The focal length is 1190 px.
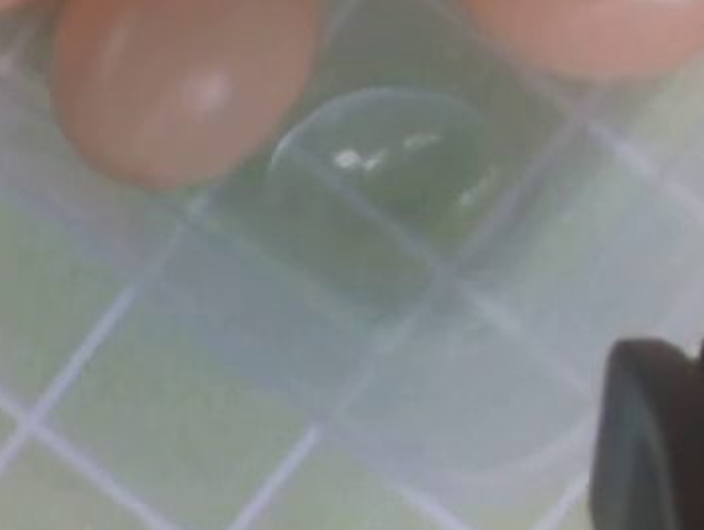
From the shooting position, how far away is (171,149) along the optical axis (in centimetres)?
21.1

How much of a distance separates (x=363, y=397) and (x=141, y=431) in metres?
0.048

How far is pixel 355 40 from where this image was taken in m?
0.240

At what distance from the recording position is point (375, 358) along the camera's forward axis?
0.254m

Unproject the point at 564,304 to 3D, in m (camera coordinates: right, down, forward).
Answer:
(0.043, 0.008, 0.250)

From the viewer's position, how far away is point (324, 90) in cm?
24.2

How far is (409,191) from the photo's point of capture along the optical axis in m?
0.246

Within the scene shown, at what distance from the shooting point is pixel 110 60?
20.4 centimetres

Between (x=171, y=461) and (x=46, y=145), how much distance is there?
0.240 ft

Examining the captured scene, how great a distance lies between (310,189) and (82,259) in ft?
0.168

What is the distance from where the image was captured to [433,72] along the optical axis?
0.241m

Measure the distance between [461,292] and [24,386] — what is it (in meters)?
0.096

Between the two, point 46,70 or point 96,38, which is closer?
point 96,38

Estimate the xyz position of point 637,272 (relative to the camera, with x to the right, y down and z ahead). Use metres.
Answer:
(0.057, 0.001, 0.249)

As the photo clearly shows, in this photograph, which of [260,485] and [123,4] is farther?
[260,485]

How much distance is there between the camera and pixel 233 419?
0.844 ft

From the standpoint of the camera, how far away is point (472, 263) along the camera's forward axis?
0.818ft

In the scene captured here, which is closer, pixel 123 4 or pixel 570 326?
pixel 123 4

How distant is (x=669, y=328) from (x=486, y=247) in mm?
39

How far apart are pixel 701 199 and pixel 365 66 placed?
7.1 centimetres

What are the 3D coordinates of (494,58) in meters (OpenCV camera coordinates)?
(0.028, -0.041, 0.240)
